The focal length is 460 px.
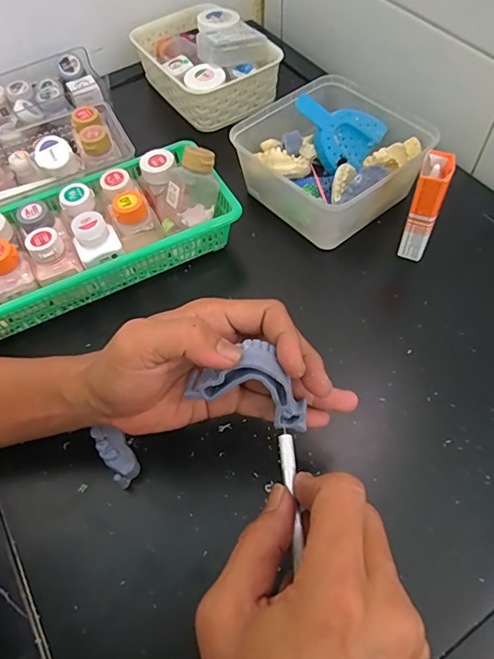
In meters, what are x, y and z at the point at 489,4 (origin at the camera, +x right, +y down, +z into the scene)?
(0.397, -0.531, 0.749)

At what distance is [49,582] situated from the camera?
32.6cm

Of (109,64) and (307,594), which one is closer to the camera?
(307,594)

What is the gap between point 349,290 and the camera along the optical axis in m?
0.46

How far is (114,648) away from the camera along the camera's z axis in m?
0.30

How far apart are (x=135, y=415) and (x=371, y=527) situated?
16.1 centimetres

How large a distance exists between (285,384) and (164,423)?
0.318 feet

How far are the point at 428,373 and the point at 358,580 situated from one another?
0.821 ft

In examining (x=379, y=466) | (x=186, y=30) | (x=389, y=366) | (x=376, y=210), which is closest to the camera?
(x=379, y=466)

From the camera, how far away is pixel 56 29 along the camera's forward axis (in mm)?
681

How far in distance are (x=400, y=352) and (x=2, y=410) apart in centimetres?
32.2

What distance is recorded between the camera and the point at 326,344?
0.41 meters

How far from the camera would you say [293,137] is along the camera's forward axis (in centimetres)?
47.5

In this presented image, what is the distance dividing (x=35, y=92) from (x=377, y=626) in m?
0.64

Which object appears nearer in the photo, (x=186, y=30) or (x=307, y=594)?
(x=307, y=594)

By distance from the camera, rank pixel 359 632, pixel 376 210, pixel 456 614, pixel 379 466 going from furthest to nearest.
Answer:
1. pixel 376 210
2. pixel 379 466
3. pixel 456 614
4. pixel 359 632

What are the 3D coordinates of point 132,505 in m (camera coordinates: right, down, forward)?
(-0.088, 0.135, 0.353)

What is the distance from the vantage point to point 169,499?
13.92 inches

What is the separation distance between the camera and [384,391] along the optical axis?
38.9 cm

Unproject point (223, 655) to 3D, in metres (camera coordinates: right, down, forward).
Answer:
(-0.010, 0.134, 0.188)

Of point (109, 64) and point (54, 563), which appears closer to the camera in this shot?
point (54, 563)

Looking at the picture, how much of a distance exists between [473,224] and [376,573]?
40.8cm

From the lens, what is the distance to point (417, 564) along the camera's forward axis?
1.043 feet
